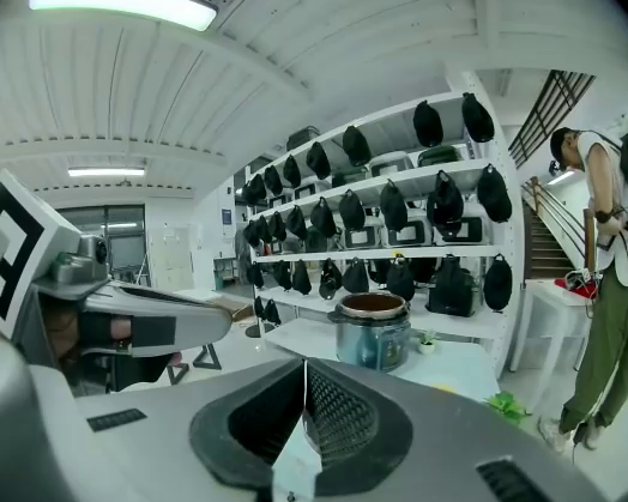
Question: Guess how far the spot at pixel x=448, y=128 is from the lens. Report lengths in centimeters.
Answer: About 102.1 centimeters from the camera.

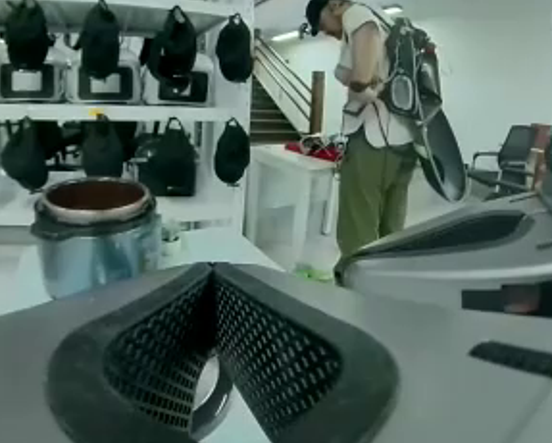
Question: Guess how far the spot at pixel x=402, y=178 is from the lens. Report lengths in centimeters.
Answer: About 144.5 centimeters from the camera.

